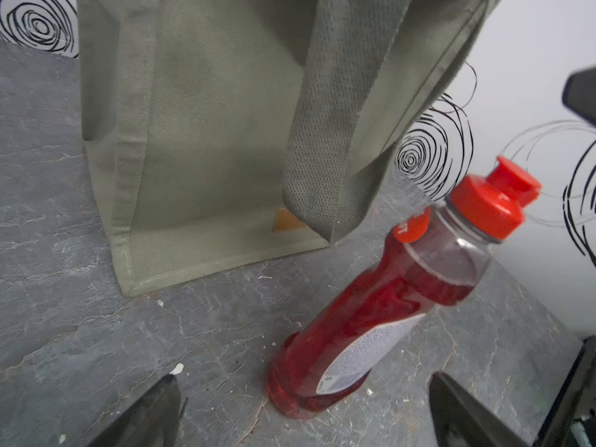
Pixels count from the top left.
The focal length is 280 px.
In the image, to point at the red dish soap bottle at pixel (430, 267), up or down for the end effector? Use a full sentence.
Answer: Going by the hand-eye camera, the hand must shift toward the red dish soap bottle at pixel (430, 267) up.
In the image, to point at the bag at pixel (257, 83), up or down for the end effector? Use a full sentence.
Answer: Going by the hand-eye camera, the hand must shift toward the bag at pixel (257, 83) up.
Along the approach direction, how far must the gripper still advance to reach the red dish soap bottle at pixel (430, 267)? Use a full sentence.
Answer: Along the gripper's pointing direction, the red dish soap bottle at pixel (430, 267) lies ahead of the fingertips by 4.1 cm.
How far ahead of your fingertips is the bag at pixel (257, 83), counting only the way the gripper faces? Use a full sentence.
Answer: Moving straight along its axis, the tool tip reaches the level of the bag at pixel (257, 83) after 12.4 cm.
